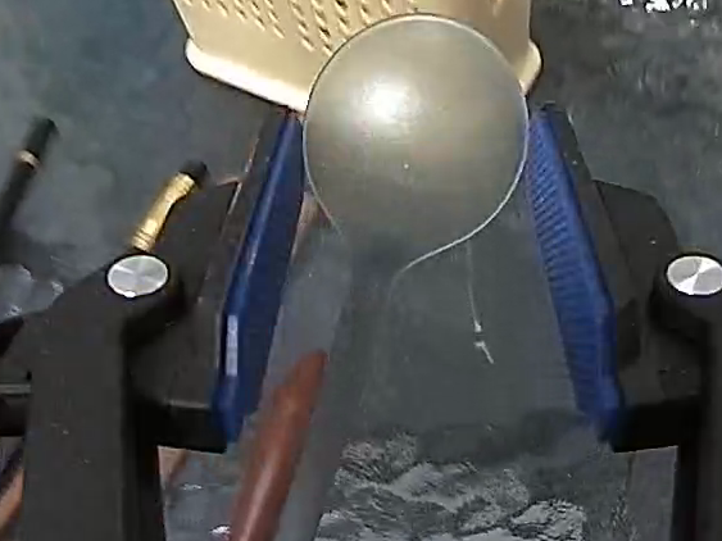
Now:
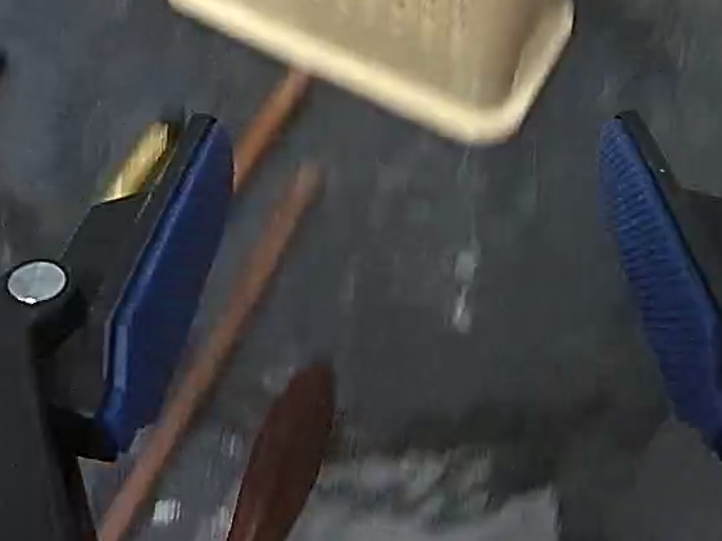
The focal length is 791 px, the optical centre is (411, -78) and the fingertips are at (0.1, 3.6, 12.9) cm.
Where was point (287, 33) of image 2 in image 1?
[288, 85]
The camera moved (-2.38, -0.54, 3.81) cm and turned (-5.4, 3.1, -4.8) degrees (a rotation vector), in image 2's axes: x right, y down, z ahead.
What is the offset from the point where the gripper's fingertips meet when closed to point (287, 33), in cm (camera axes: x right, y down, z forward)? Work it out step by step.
Match in image 1: (288, 85)
Lens distortion: small
Corrected for the turn = (288, 85) rotated by (5.4, -3.1, 4.8) degrees = (236, -3)
Disparity in x = 236 - 287 = -51 px
Pixels from centre = 236 - 411 = -175 px
Depth = (focal length * move right - pixels from centre * move ahead) / disparity = (791 * (-2.38) - (-175) * 3.81) / (-51) = (-1882.58 - (-666.75)) / (-51) = -1215.83 / (-51) = 23.8 cm
Right of the camera = (x - centre x) * depth / focal length = (287 - 411) * 23.8 / 791 = -3.7 cm
Down from the camera = (y - centre y) * depth / focal length = (33 - (-78)) * 23.8 / 791 = 3.3 cm
From the fingertips = (right, down, depth) - fingertips = (-3.7, 3.3, 23.8) - (0.1, 3.6, 12.9) = (-3.8, -0.3, 10.9) cm
Between the fingers? no
